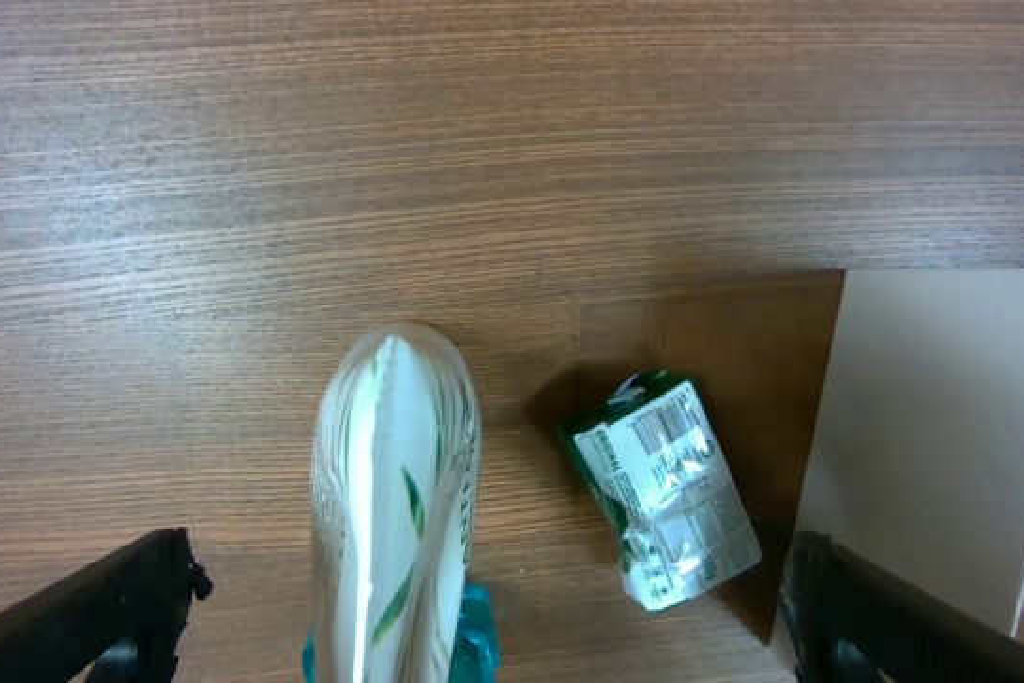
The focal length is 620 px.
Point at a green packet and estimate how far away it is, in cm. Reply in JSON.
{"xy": [643, 448], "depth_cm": 23.8}
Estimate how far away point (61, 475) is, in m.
0.25
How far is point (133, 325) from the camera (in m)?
0.24
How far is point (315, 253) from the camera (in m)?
0.25
